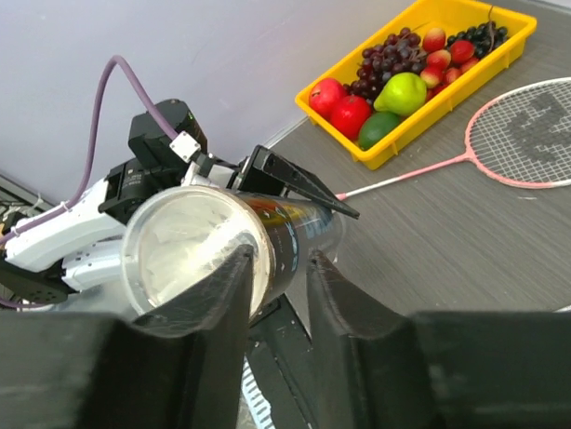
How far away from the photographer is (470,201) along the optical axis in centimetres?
54.8

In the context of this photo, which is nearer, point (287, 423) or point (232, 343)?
point (232, 343)

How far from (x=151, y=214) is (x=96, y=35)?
0.57 m

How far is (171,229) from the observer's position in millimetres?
167

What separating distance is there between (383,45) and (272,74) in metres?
0.23

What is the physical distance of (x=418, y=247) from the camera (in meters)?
0.55

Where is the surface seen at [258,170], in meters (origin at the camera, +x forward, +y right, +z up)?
(0.349, -0.026, 0.042)

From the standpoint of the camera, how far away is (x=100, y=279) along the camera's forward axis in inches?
21.60

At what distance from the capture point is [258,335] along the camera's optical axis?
0.58 metres

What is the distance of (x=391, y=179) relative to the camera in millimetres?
620

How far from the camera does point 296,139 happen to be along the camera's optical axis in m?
0.77

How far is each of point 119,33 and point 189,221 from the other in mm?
580

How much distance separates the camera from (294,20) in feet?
2.36

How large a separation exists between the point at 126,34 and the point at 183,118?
0.38 meters

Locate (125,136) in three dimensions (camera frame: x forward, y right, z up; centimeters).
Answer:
(71.9, -31.8, 15.5)

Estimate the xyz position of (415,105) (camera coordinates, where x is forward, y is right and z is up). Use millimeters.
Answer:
(608, 218, 182)

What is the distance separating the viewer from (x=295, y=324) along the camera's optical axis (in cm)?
56.5

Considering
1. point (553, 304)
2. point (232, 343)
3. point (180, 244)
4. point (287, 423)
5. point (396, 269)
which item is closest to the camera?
point (232, 343)

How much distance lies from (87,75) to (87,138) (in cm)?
11.9

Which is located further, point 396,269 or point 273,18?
point 273,18

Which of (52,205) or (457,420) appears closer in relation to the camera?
(457,420)

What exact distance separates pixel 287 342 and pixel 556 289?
36.4 centimetres

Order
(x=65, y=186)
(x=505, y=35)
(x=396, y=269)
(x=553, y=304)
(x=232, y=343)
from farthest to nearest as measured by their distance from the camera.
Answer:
(x=65, y=186) > (x=505, y=35) > (x=396, y=269) > (x=553, y=304) > (x=232, y=343)
